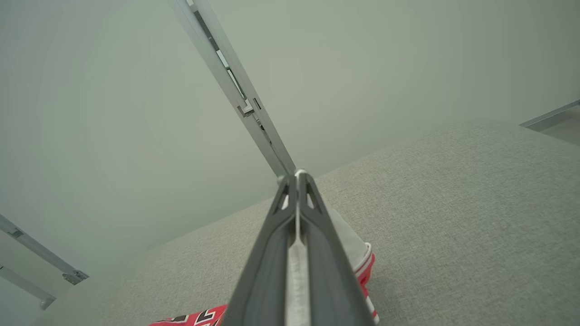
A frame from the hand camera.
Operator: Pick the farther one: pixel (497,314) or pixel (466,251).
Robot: pixel (466,251)
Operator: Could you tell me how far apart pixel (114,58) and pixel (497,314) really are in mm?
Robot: about 781 mm
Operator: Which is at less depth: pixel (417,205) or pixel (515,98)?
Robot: pixel (417,205)
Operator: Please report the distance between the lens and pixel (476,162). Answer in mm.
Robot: about 281 mm
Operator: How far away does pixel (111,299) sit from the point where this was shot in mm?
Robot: about 372 mm
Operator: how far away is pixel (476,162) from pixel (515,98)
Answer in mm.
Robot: about 551 mm
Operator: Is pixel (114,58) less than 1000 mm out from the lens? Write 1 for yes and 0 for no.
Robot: 1
